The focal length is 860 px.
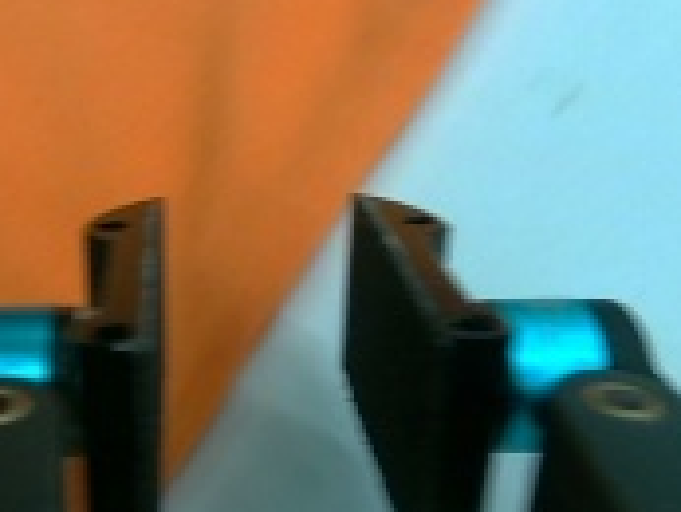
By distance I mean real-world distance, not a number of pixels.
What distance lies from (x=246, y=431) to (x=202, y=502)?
0.039 feet

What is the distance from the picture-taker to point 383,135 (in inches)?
5.39

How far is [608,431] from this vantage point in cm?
7.2

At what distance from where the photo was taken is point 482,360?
3.15 inches

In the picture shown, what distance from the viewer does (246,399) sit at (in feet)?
0.38

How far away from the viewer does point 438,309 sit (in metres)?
0.08

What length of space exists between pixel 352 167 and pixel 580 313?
54 mm

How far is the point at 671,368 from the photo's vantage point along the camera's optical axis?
123 mm

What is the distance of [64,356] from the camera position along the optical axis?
0.258 ft

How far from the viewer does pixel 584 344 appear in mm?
85

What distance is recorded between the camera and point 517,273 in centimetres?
13.0

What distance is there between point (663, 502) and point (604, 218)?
0.08 metres

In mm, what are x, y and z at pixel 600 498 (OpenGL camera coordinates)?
(18, -18, -65)

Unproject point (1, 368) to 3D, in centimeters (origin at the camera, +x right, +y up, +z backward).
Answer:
(-3.2, -1.1, -7.7)

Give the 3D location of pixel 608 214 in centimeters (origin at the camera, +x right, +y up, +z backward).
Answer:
(3.8, 0.6, -13.5)
